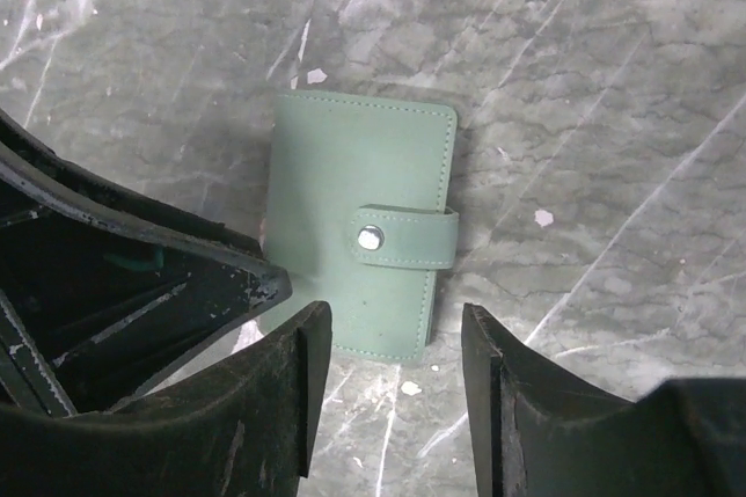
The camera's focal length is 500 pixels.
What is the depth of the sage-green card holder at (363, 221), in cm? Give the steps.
Actual span ≈ 10.7 cm
Edge pixels: (350, 351), (372, 97)
Apparent span = √((372 − 350)² + (351 − 97)²) = 255 px
Depth = focal length × actual span / apparent span = 500 × 10.7 / 255 = 21.0 cm
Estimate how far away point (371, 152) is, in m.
0.20
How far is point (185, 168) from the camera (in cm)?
23.4
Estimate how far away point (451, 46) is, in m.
0.20
